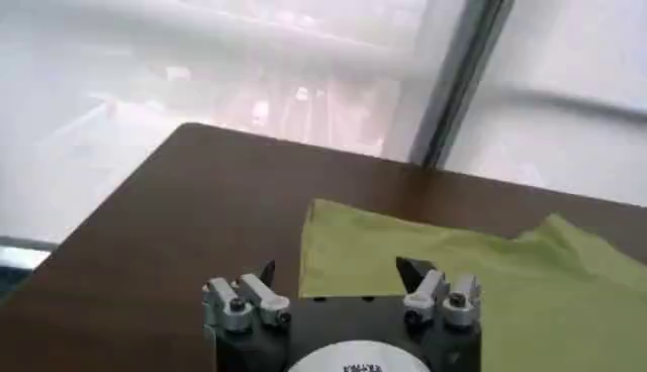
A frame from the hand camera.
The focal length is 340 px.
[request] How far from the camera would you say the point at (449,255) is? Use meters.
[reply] 0.402 meters.
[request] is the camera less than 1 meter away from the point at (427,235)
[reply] Yes.
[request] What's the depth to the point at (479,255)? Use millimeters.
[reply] 409 millimeters.
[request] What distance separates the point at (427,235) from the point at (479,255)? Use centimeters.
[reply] 6.6 centimeters.
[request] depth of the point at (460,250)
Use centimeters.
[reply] 41.1 centimeters.
